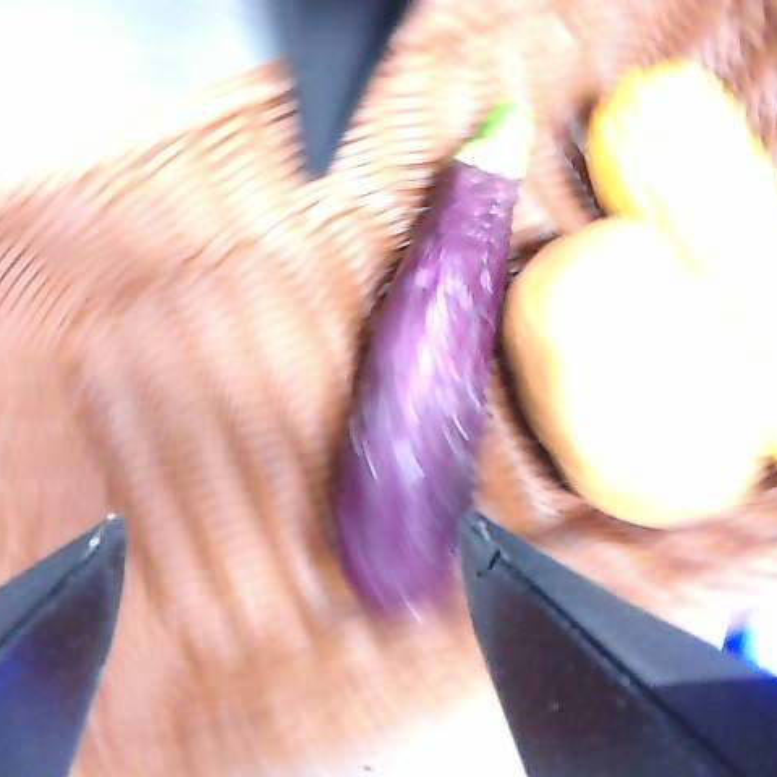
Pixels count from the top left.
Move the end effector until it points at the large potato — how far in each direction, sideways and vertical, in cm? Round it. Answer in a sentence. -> The lateral and vertical move bringing the gripper in line with the large potato is 9 centimetres to the right and 0 centimetres up.
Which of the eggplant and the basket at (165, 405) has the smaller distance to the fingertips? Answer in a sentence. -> Considering the eggplant and the basket, the one nearest the gripper tips turns out to be the eggplant.
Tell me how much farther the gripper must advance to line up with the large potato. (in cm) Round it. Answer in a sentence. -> Counting only the direction the gripper points, the large potato is ahead of the jaw tips by 7 centimetres.
